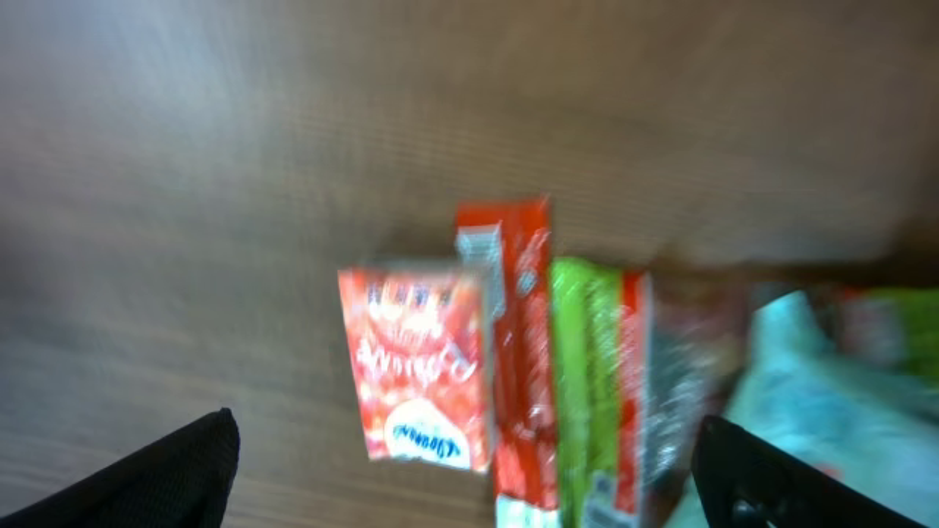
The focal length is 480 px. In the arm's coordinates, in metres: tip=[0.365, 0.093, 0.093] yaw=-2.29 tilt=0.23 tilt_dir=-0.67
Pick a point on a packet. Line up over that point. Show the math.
Packet: pixel (413, 308)
Where the gripper would land: (468, 330)
Error right in the image ≈ -0.018 m
Error up in the image ≈ 0.007 m
Image right, in the arm's axes = (cos(yaw), sin(yaw)) = (cos(-2.29), sin(-2.29)) = (-0.659, -0.752)
Image up, in the arm's axes = (-sin(yaw), cos(yaw)) = (0.752, -0.659)
Move = error right · image right + error up · image up = -0.018 · (-0.659, -0.752) + 0.007 · (0.752, -0.659) = (0.017, 0.009) m
Goal = tip + move = (0.365, 0.093) + (0.017, 0.009) = (0.382, 0.102) m
Distance to move = √(0.017² + 0.009²) = 0.019 m
Lined up before the move (within 0.02 m)? 0.019 < 0.02, so yes
